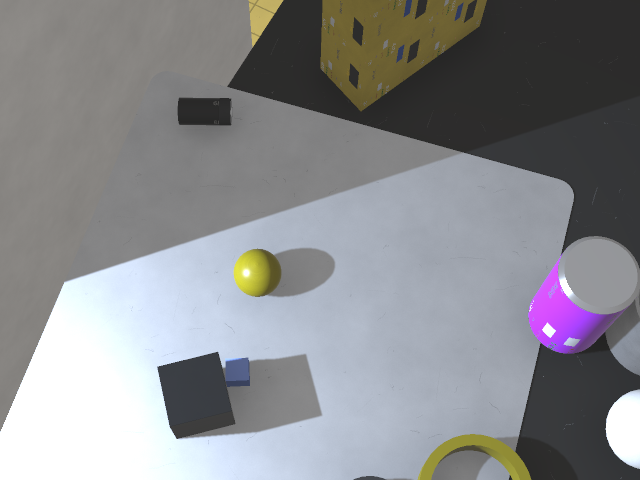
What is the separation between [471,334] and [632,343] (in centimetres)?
13.8

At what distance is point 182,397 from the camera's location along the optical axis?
2.738ft

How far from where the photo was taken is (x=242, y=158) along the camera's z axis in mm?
975

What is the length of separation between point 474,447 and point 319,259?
0.218 metres

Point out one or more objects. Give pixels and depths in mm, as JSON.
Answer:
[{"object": "block", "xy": [196, 395], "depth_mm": 836}, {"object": "ball", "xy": [257, 272], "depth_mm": 887}]

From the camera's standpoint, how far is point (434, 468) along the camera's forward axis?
84.4 centimetres

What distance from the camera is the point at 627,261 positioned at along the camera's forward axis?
0.811 metres

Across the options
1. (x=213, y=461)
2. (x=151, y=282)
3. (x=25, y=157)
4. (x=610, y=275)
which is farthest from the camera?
(x=25, y=157)

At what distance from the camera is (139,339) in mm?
906

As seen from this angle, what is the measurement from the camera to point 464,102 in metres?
1.003

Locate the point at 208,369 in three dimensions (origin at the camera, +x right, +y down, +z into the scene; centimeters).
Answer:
(-9.2, 10.7, 84.4)

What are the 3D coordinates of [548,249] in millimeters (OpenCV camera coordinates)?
(212, 9, 945)

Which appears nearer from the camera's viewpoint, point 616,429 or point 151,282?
point 616,429

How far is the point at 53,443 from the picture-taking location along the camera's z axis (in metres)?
0.870

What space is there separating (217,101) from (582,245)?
1.211 feet

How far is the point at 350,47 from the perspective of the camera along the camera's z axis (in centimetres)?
92.2

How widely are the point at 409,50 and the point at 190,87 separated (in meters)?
0.218

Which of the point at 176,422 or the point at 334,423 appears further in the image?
the point at 334,423
